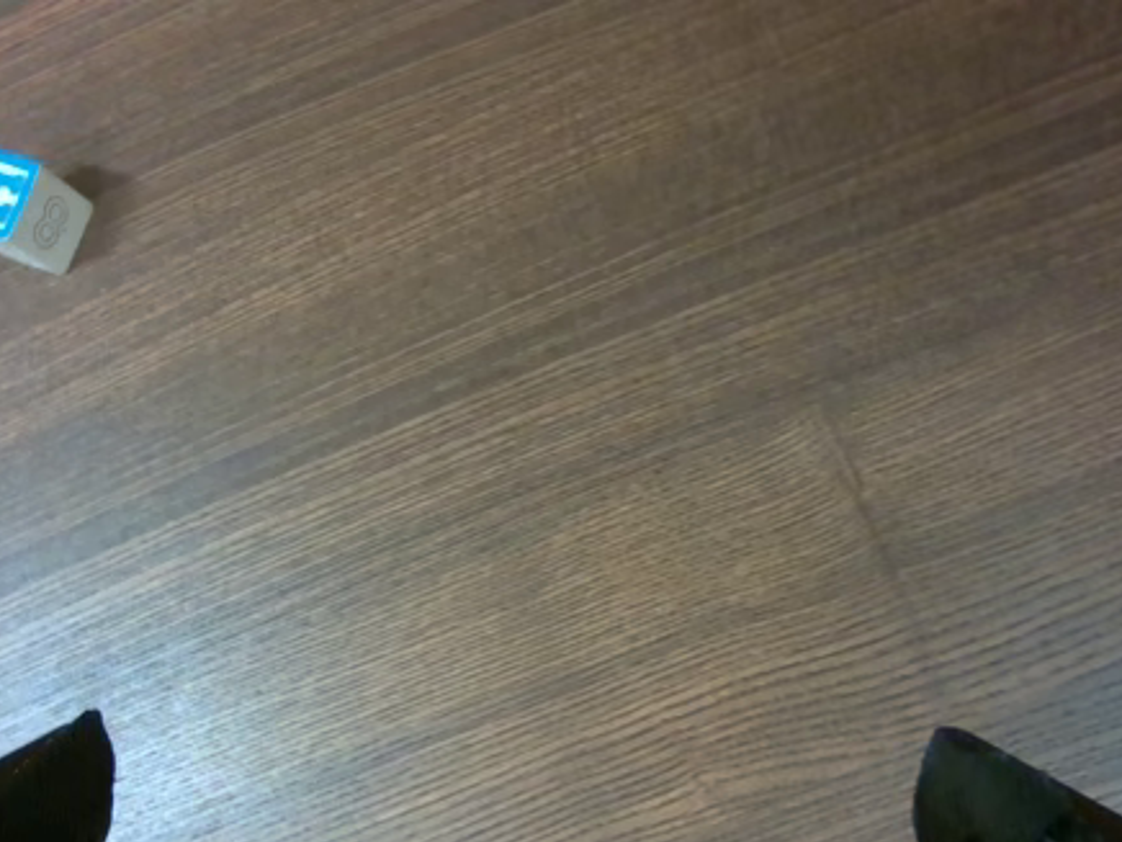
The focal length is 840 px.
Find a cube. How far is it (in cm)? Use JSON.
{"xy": [16, 209], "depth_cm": 28.6}
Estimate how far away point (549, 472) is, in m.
0.270
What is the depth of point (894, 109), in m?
0.278
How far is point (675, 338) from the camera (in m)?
0.273
